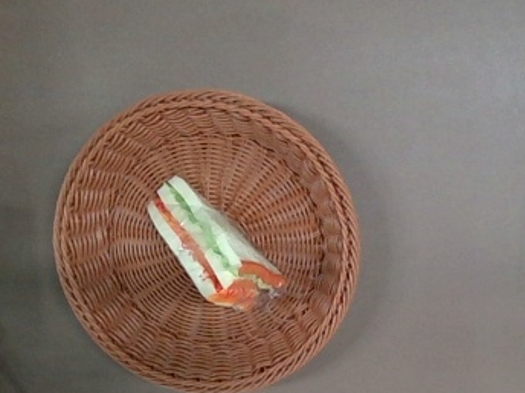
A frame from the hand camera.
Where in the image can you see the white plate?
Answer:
Not in the image
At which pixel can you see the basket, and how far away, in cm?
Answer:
110,305, 59.0 centimeters
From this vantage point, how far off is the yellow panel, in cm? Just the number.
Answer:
Yellow panel not visible
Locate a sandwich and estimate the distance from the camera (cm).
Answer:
212,246, 52.5 centimeters
